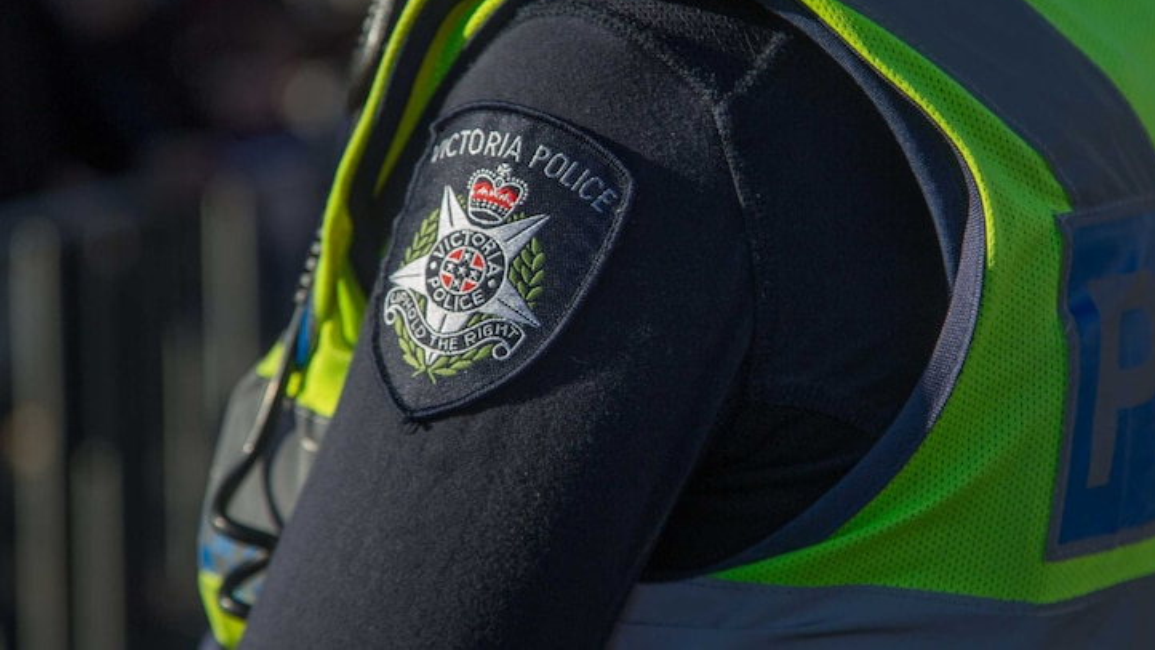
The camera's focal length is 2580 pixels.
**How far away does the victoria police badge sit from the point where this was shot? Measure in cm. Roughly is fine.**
83

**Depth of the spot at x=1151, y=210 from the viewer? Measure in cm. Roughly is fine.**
92

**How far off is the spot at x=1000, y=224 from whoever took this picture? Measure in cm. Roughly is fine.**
85

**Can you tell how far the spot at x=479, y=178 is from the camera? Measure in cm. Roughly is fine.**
84

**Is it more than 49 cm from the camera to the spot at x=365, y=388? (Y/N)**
Y

